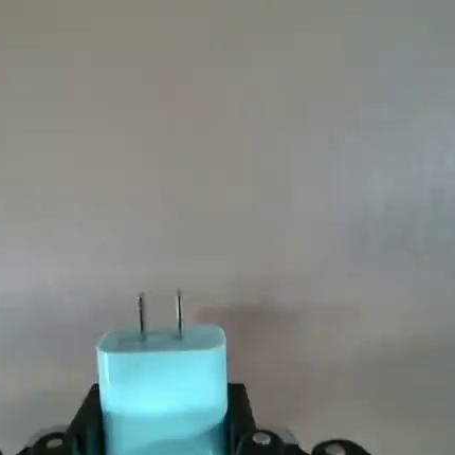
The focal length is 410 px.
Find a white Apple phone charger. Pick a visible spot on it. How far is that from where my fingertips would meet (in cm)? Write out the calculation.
Where the fingertips would meet: pixel (171, 399), depth ~ 15.6 cm
White Apple phone charger: pixel (162, 397), depth ~ 12.7 cm
Ahead = object depth - fingertip depth = 12.7 - 15.6 = -2.9 cm
Right of the fingertips ~ -0.1 cm
Down from the fingertips ~ -1.1 cm
Distance = sqrt(ahead**2 + right**2 + down**2) = sqrt((-2.9)**2 + (-0.1)**2 + (-1.1)**2) = 3.1 cm
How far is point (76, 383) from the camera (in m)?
0.20
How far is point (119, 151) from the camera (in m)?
0.20
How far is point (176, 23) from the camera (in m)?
0.20
